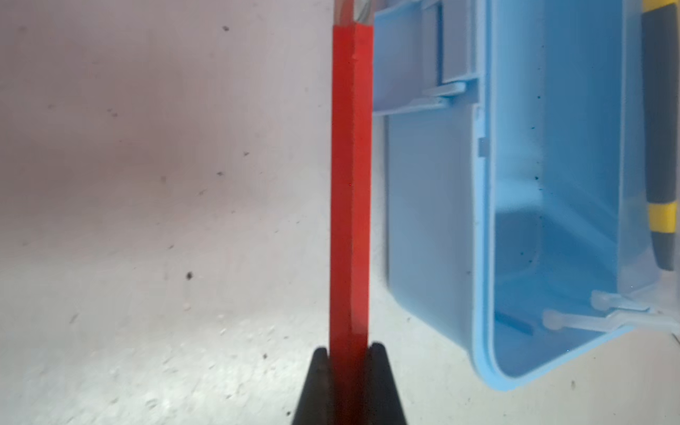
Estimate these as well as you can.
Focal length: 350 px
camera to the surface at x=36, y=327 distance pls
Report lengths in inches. around 5.3 inches
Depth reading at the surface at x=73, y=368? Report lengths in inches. around 5.6 inches
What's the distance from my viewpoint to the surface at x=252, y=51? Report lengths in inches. around 6.2 inches
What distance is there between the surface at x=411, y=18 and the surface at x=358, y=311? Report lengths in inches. around 4.7 inches
